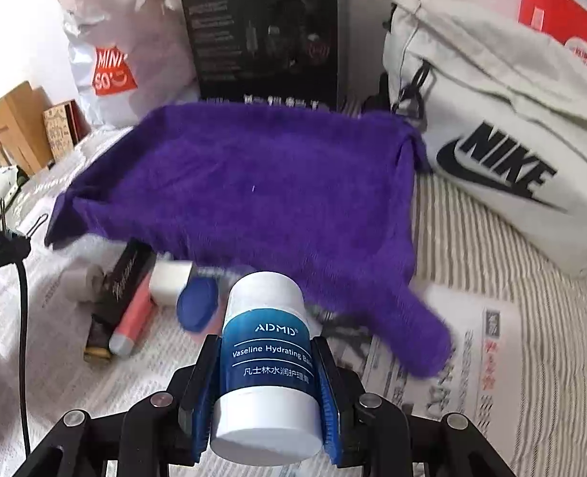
<question>The white block at (171, 280): less than 400 millimetres from camera? Yes or no?</question>
<answer>Yes</answer>
<question>What is the distance between the pink tube at (135, 321) and the black tube at (120, 288), measured point to point?</question>
<answer>30 millimetres</answer>
<question>I'm trying to figure out if the blue cap at (197, 302) or the black tube at (120, 288) is closer to the camera. Which?</question>
<answer>The blue cap</answer>
<question>Is the pink tube at (135, 321) or the point at (298, 163) the nearer one?</question>
<answer>The pink tube at (135, 321)</answer>
